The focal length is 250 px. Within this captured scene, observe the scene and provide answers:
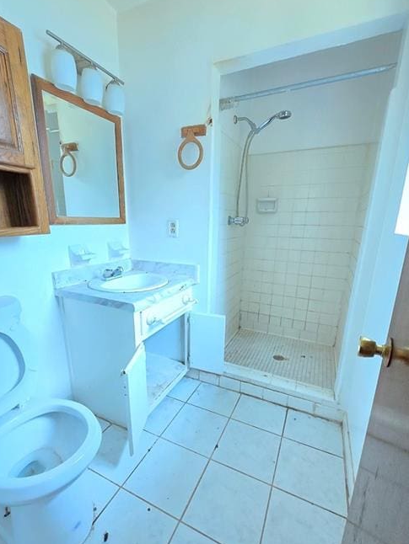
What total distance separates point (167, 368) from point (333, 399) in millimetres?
1108

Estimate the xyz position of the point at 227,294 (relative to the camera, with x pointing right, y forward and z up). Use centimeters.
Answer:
(20, 226, -21)

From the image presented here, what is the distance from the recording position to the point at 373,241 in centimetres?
135

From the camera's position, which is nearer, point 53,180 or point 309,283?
point 53,180

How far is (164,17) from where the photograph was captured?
153 centimetres

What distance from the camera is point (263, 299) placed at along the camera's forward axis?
2.62 m

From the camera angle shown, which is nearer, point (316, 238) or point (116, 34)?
point (116, 34)

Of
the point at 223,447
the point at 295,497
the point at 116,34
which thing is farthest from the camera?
the point at 116,34

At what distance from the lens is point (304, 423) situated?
1504mm

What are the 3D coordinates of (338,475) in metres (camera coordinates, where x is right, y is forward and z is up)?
(0.66, 1.19, -1.01)

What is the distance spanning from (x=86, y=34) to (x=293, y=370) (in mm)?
2563

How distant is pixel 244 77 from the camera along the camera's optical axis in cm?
211

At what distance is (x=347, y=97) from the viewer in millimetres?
2011

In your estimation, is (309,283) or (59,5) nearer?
(59,5)

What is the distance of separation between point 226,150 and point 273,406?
1861 mm

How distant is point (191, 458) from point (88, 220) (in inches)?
58.1

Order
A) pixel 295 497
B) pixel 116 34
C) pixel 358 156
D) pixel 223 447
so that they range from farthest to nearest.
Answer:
1. pixel 358 156
2. pixel 116 34
3. pixel 223 447
4. pixel 295 497

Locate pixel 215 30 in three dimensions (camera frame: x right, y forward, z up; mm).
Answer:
(58, 1437, 1313)

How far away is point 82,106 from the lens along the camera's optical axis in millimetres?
1476

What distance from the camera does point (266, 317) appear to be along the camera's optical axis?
2.64 metres

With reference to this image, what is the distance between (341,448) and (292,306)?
52.5 inches

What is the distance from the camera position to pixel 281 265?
2.49 metres

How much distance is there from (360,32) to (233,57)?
61 centimetres
